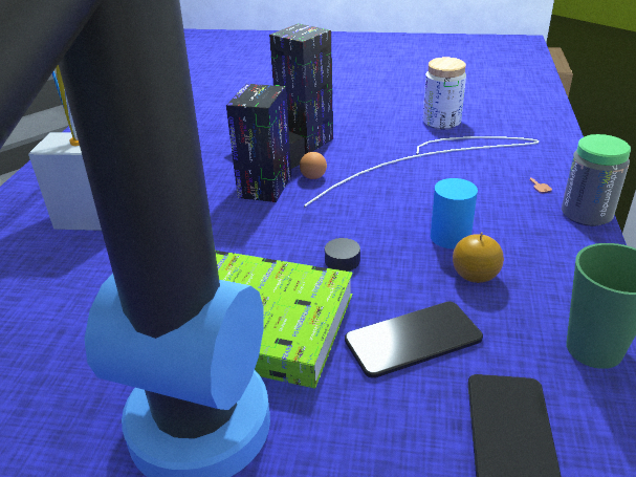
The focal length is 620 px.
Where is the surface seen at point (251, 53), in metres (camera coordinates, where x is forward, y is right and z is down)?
(1.477, -0.158, -0.440)

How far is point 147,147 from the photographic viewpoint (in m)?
0.388

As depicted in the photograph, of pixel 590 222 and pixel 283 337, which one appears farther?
pixel 590 222

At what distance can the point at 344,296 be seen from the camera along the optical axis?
0.712 m

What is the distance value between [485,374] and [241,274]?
297 mm

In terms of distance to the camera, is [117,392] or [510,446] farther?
[117,392]

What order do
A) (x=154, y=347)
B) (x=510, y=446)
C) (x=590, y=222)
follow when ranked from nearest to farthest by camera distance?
(x=154, y=347) < (x=510, y=446) < (x=590, y=222)

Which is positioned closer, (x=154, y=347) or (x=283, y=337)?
(x=154, y=347)

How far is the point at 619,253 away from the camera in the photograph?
24.82 inches

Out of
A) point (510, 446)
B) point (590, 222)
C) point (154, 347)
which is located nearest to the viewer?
point (154, 347)

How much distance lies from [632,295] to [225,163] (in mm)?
667

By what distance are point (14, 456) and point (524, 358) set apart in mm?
514

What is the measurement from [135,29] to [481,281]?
520 mm

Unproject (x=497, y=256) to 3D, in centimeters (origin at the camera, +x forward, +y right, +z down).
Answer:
(72.8, 21.1, 2.1)

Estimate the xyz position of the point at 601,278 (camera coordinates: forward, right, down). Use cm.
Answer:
(64.8, 29.7, 4.2)

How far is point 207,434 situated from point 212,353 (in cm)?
12.4

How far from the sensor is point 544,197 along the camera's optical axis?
91.3 cm

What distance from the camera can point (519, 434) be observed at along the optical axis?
1.861 feet

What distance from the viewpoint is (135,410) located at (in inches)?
22.46

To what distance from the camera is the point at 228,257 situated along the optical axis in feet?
2.497

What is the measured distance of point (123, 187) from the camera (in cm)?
40.0

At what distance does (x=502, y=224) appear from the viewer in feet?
2.817

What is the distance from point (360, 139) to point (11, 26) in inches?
33.46
